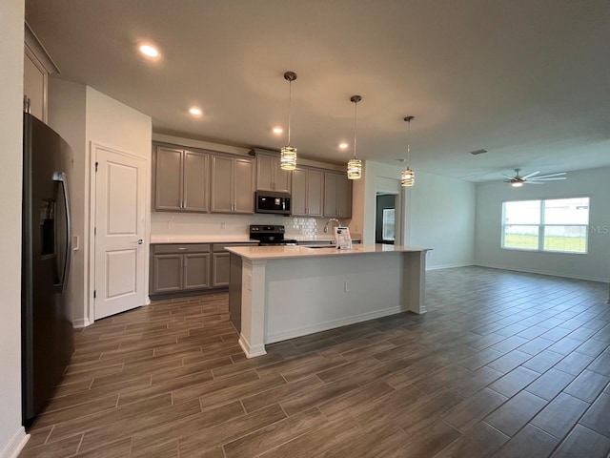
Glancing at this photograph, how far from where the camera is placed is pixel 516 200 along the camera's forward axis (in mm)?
7594

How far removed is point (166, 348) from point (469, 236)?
881cm

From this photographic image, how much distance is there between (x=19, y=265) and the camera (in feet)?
4.63

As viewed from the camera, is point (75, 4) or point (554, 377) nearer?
point (75, 4)

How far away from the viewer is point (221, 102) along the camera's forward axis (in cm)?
325

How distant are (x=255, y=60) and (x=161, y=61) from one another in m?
0.88

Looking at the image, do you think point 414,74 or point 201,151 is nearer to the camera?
point 414,74

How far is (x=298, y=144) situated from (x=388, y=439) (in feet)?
14.4

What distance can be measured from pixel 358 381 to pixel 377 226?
6897mm

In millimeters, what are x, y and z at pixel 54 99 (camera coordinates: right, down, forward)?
(-2684, -1386, 2832)

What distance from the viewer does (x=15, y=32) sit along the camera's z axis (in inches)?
53.8

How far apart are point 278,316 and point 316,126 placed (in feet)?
9.10

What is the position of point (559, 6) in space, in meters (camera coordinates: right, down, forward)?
(1.65, -1.44, 1.71)

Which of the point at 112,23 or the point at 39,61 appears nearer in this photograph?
the point at 112,23

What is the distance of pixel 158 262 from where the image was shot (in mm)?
3959

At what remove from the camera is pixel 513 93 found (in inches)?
112

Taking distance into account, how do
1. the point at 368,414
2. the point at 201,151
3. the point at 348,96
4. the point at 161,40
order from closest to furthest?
the point at 368,414 → the point at 161,40 → the point at 348,96 → the point at 201,151

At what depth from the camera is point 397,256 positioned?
145 inches

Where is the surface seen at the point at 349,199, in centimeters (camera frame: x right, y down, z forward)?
(104, -68, 620)

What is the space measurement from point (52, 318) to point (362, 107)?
356 cm

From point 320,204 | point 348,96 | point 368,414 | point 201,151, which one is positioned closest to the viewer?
point 368,414

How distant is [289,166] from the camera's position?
9.06 feet

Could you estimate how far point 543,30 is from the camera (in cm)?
192
